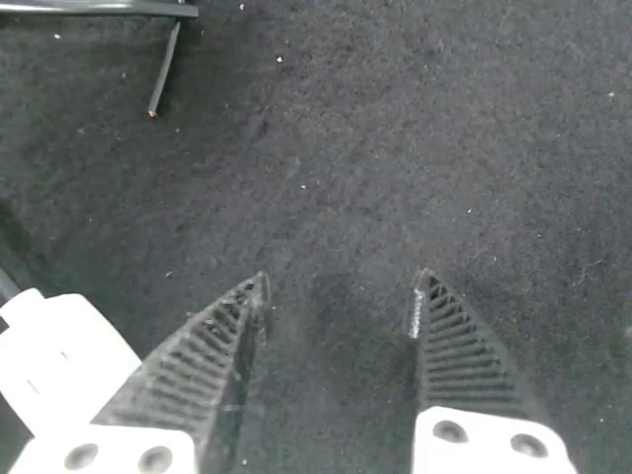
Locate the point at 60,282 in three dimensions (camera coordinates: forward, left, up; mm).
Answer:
(147, 82, -17)

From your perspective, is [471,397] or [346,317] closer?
[471,397]

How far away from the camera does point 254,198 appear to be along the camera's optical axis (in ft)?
0.501

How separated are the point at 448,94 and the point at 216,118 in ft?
0.269

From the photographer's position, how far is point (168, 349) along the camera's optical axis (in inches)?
3.80

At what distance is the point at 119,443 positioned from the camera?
74 millimetres

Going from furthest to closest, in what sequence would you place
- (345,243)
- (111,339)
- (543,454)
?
1. (345,243)
2. (111,339)
3. (543,454)

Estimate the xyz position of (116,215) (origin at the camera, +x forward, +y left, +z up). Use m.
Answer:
(0.149, 0.065, 0.005)

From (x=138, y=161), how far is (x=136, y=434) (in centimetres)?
9.9

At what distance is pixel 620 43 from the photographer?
0.542 ft

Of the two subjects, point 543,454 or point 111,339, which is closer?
point 543,454

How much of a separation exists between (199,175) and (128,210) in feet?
0.086

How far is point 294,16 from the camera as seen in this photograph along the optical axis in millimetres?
158

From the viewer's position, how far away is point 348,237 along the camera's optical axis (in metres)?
0.154

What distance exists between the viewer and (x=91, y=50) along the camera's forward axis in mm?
152

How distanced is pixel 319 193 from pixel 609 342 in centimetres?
11.4

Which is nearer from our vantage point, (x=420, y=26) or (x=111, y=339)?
(x=111, y=339)

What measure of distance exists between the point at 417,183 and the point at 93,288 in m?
0.115

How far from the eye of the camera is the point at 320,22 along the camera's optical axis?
15.8cm

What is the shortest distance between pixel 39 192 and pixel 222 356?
9.6 cm

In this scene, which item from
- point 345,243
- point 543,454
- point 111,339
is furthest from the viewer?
point 345,243

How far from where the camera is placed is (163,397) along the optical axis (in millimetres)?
85

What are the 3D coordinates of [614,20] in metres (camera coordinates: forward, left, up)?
(0.166, -0.113, 0.078)
